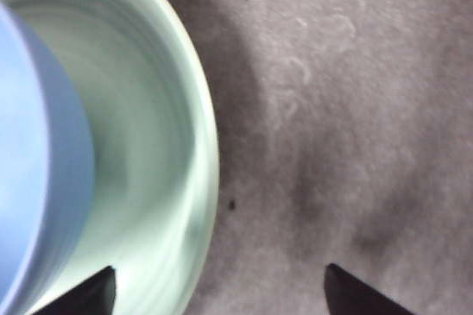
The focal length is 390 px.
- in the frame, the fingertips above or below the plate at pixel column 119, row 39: Below.
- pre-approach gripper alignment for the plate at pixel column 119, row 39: Left by 4 centimetres, up by 7 centimetres.
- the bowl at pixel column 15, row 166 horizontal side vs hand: Left.
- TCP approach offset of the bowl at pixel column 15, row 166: 6 centimetres.
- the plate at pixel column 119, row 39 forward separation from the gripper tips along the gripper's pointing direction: 8 centimetres.
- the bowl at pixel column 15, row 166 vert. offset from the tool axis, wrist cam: Up by 2 centimetres.
